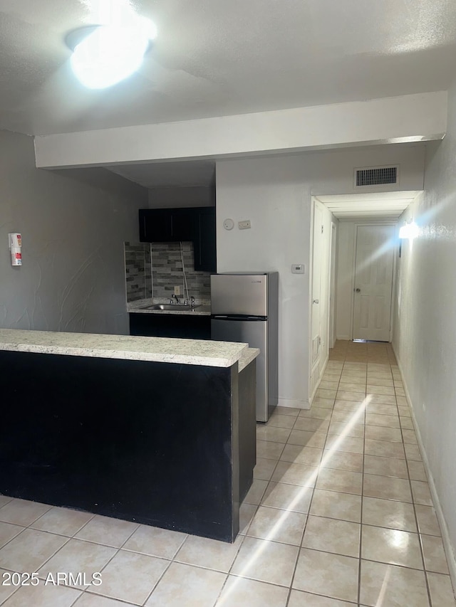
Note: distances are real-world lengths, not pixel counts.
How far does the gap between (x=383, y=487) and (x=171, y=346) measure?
1715 mm

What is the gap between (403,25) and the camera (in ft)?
5.47

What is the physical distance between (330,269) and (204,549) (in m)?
4.35

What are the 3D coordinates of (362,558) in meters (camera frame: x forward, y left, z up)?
(1.97, -0.66, -1.26)

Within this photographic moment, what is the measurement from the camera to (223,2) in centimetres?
150

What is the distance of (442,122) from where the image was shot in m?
2.40

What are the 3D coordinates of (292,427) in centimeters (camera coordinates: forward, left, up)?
(349, -56, -108)

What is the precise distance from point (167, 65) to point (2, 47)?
2.44 feet

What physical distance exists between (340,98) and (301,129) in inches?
11.9

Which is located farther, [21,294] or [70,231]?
[70,231]

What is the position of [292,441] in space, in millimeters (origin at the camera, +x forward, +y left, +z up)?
(3236, -522, -1118)

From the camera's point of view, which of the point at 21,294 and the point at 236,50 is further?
the point at 21,294

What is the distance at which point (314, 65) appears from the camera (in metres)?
2.04

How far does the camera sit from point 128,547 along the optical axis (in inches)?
81.0

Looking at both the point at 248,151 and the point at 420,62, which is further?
the point at 248,151

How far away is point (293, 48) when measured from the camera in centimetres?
185

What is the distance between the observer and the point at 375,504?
7.92 ft

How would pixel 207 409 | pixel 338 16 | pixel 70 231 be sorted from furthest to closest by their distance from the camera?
pixel 70 231
pixel 207 409
pixel 338 16

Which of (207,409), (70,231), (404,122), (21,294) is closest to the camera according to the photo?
(207,409)

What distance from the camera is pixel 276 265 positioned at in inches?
149

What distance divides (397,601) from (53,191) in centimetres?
367

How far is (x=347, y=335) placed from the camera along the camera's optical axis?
697cm

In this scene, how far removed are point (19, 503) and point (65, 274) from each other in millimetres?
1950
